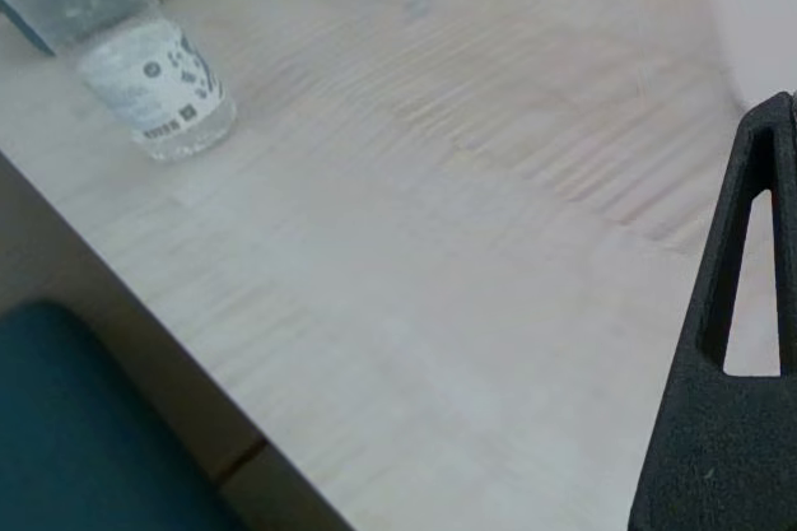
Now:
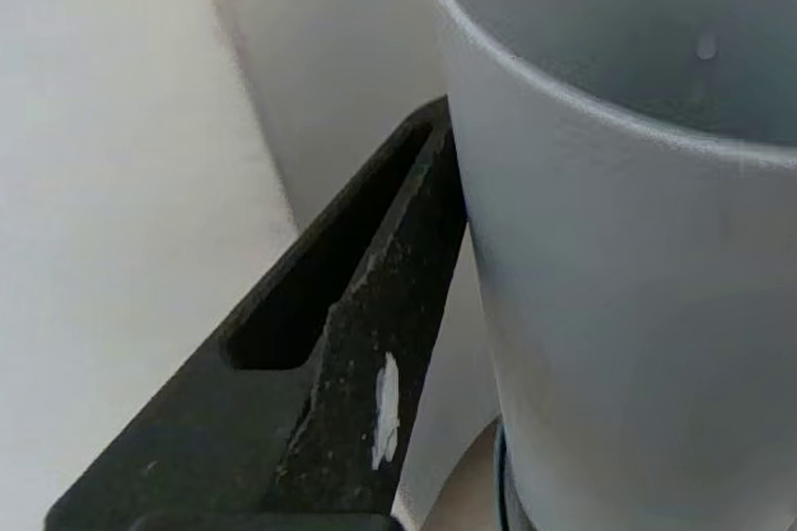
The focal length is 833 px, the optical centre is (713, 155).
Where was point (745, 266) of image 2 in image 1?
out of view
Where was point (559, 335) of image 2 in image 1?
out of view
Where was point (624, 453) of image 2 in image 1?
out of view
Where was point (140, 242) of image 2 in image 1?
out of view
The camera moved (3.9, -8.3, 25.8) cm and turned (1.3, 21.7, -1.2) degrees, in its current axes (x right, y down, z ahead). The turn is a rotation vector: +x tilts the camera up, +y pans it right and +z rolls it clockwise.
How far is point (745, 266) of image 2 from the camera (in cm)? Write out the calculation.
Same point in image 1: out of view, so can't triangulate
Estimated depth ≈ 8.3 cm
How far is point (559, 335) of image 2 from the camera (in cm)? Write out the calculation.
Same point in image 1: out of view, so can't triangulate
Estimated depth ≈ 10.2 cm
